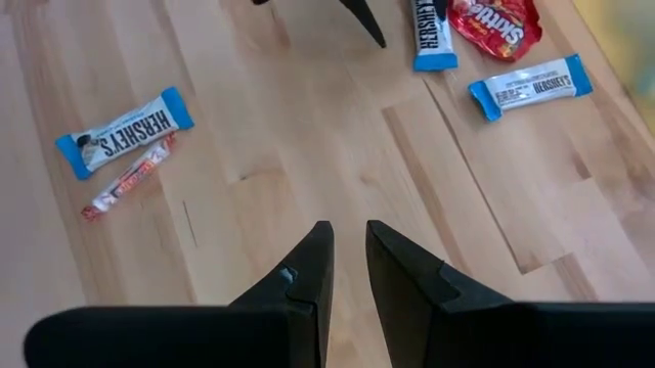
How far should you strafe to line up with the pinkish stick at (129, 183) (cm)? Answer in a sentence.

The TCP must translate sideways to align with the pinkish stick at (129, 183), by 15.2 cm left.

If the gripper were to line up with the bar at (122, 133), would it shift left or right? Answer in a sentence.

Aligning the TCP with the bar at (122, 133) requires a shift to the left.

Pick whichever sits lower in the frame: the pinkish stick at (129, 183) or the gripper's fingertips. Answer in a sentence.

The gripper's fingertips are lower in the frame.

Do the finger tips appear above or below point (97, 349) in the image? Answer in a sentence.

In the image, the finger tips are above point (97, 349).

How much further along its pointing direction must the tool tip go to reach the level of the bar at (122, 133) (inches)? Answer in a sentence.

Only counting the approach direction, the bar at (122, 133) is forward of the fingertip plane by 5.6 in.

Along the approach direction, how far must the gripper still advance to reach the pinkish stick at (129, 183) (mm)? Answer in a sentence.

Looking down the gripper's axis, the fingertips are behind the pinkish stick at (129, 183) by 128 mm.

